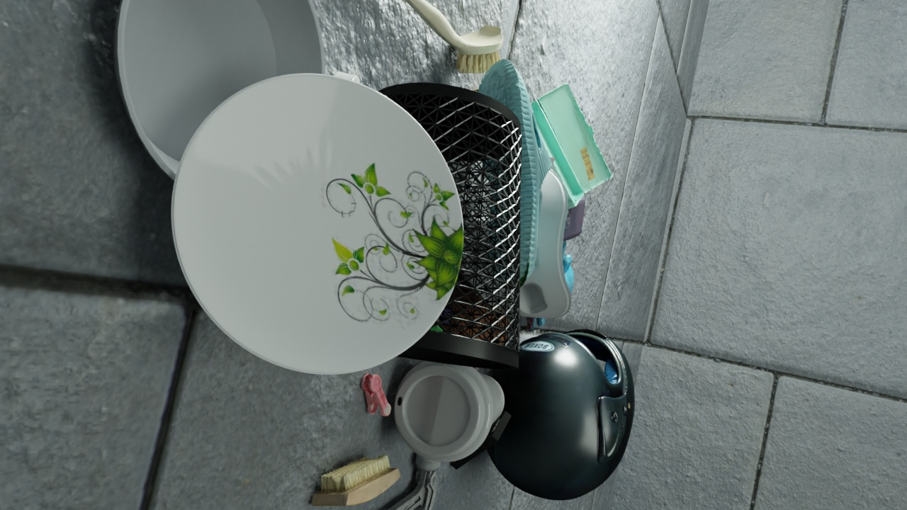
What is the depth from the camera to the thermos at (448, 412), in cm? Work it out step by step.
Edges: (393, 413), (502, 412)
Actual span across the view ≈ 15.3 cm
Span in pixels = √((502 − 393)² + (413 − 412)²) = 109 px
Focal length ≈ 650 px
Depth = focal length × actual span / span in pixels = 650 × 15.3 / 109 = 91.2 cm
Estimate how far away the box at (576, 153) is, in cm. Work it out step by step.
Edges: (550, 91), (591, 190)
Actual span across the view ≈ 18.3 cm
Span in pixels = √((591 − 550)² + (190 − 91)²) = 107 px
Depth = focal length × actual span / span in pixels = 650 × 18.3 / 107 = 111.2 cm
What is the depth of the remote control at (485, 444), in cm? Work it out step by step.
Edges: (456, 469), (511, 415)
Actual span across the view ≈ 12.2 cm
Span in pixels = √((511 − 456)² + (469 − 415)²) = 77 px
Depth = focal length × actual span / span in pixels = 650 × 12.2 / 77 = 103.0 cm
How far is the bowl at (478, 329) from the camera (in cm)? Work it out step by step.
Edges: (453, 294), (516, 365)
Actual span across the view ≈ 14.6 cm
Span in pixels = √((516 − 453)² + (365 − 294)²) = 95 px
Depth = focal length × actual span / span in pixels = 650 × 14.6 / 95 = 99.9 cm
